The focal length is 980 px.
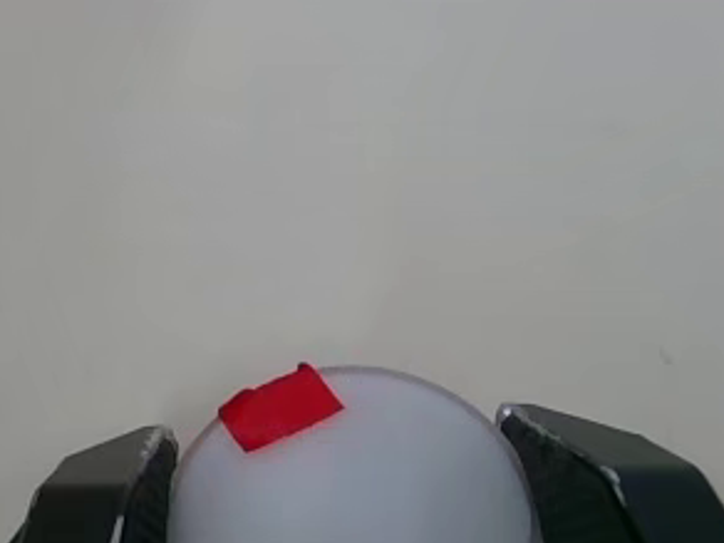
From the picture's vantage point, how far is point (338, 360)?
11.7 cm

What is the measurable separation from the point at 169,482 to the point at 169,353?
0.099ft

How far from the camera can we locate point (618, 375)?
0.117 meters

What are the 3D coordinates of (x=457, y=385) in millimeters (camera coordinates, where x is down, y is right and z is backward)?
(14, 11, -115)

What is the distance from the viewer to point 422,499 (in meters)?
0.083

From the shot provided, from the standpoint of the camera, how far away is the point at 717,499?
7.4 centimetres

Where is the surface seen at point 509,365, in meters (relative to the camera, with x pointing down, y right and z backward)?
(0.011, 0.017, -0.117)

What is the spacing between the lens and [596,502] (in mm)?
78

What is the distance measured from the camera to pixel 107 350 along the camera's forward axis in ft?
0.383

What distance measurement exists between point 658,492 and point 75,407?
0.066 m

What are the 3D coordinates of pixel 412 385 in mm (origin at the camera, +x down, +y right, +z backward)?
(11, 5, -95)

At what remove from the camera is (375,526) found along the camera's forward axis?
8.0cm

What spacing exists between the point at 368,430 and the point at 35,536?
33 mm

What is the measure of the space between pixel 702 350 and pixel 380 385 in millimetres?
47

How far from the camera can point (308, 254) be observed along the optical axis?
0.129 meters

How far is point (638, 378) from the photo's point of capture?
11.7 cm

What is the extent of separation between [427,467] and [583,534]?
0.047 ft
